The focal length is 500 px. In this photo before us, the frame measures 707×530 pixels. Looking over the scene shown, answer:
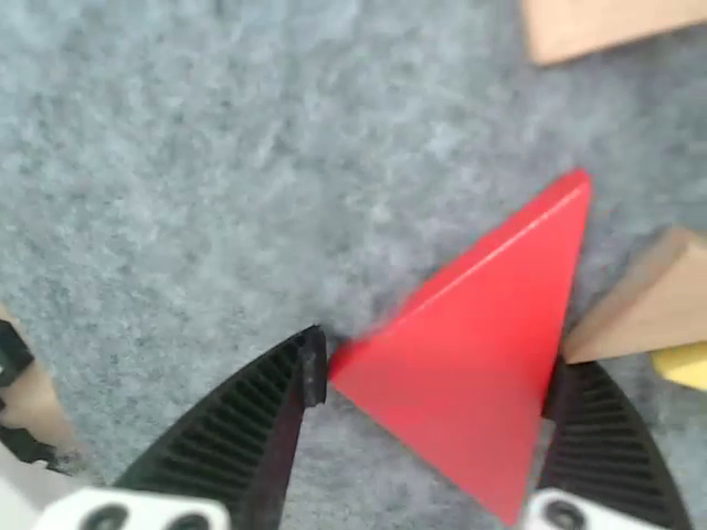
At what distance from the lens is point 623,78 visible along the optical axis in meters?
0.089

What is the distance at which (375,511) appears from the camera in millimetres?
152

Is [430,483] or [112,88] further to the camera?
[430,483]

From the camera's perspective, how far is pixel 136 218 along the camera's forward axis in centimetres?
11.2

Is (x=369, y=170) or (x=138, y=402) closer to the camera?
(x=369, y=170)

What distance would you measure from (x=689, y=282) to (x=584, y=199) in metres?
0.024

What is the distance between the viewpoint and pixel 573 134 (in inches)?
3.71

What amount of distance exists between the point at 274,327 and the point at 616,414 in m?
0.075

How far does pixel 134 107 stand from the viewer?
0.099 m

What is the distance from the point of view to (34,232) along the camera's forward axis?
0.115 metres

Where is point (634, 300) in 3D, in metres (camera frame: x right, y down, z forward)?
(0.056, 0.008, 0.098)

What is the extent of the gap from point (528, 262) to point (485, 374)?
2.9cm

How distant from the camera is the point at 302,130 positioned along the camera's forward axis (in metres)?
0.099

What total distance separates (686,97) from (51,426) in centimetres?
18.6

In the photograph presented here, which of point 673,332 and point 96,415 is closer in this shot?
point 673,332

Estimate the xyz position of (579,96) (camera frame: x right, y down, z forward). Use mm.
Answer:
(42, -29, 91)

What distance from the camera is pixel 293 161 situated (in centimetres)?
10.2

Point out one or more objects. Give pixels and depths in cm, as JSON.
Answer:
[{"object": "red triangle", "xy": [475, 366], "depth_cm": 11.0}]
